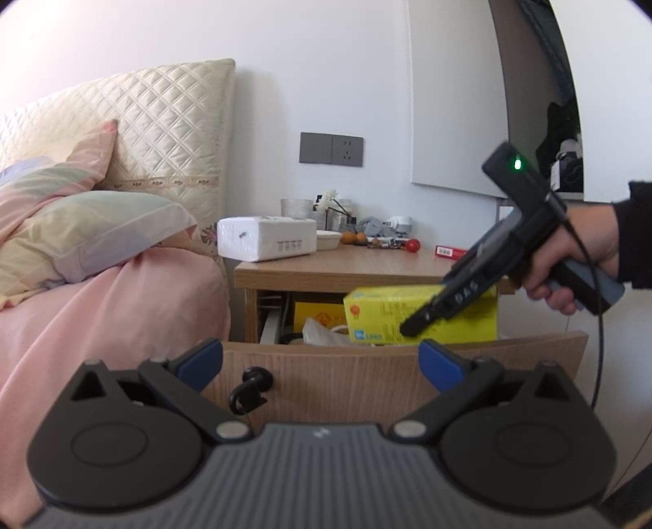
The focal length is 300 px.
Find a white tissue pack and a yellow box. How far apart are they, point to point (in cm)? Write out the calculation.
White tissue pack: pixel (252, 239), depth ≈ 38.5 cm
Yellow box: pixel (329, 315), depth ≈ 42.0 cm
Difference in the image plane ≈ 14.4 cm
Depth difference = 42.0 - 38.5 = 3.5 cm
Total distance = √(difference in the image plane² + depth difference²) = √(14.4² + 3.5²) = 14.8 cm
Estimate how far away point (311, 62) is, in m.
0.70
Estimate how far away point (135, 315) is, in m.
0.27
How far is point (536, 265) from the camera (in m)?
0.18
